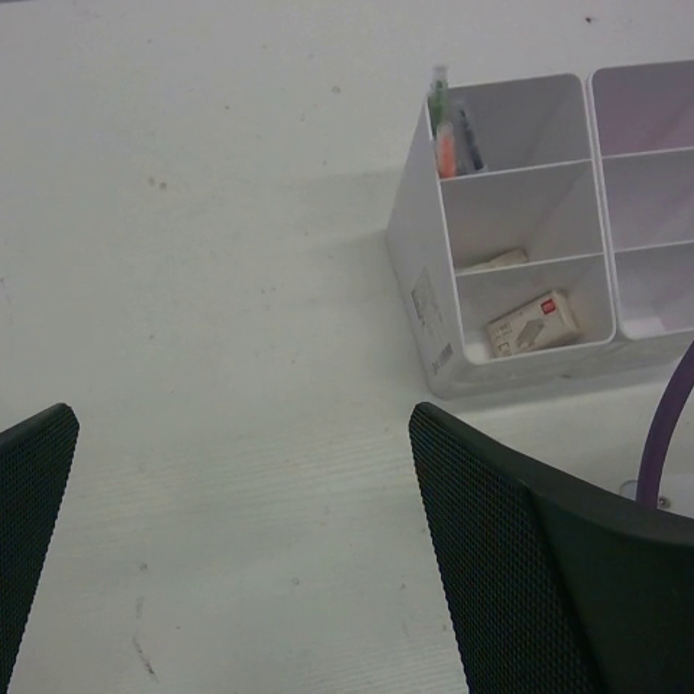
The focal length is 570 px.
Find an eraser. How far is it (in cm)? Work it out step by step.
Pixel: (541, 324)
Opposite edges: (492, 344), (569, 312)
Size in pixels = √((569 - 492)² + (344 - 312)²) = 83 px
Physical size ≈ 5.3 cm
Depth = focal length × physical size / size in pixels = 570 × 5.3 / 83 = 36.4 cm
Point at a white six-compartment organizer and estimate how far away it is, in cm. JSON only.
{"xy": [599, 184], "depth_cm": 32.2}
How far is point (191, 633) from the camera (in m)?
0.329
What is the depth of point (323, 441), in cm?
37.4
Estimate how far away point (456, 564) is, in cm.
11.6
